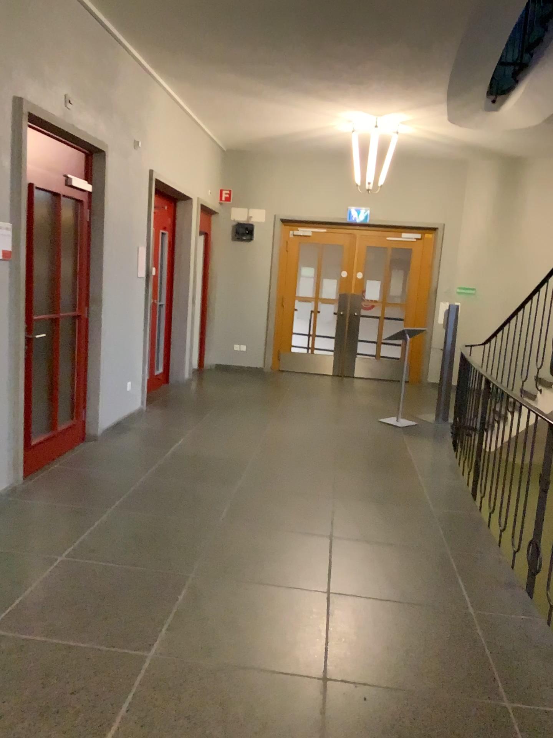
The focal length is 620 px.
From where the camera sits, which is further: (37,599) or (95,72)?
(95,72)

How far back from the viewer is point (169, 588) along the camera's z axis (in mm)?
2906

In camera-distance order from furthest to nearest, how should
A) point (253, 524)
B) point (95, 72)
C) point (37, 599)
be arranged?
point (95, 72), point (253, 524), point (37, 599)

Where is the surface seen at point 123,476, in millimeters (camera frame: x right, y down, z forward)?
(-1079, 816, 4395)

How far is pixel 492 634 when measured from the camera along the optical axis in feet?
9.00

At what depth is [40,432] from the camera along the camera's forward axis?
4.38m

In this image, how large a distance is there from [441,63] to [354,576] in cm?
398

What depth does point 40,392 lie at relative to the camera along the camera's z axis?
171 inches

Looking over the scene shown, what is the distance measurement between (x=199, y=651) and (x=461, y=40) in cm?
439

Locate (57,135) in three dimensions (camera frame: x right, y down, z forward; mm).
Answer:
(-1523, -1575, 4316)

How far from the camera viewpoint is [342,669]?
2420 millimetres

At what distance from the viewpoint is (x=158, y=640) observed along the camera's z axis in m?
2.50

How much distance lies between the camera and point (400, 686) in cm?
235

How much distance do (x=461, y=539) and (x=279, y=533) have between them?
3.64 feet

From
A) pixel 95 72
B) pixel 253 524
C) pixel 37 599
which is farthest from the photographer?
pixel 95 72

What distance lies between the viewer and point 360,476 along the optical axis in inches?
188

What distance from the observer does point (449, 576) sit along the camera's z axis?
3.25 metres

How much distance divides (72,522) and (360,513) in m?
1.79

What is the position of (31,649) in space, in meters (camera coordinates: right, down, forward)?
(-0.94, 1.11, 2.39)

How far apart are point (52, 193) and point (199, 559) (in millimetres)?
2702

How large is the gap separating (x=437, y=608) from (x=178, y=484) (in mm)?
2025
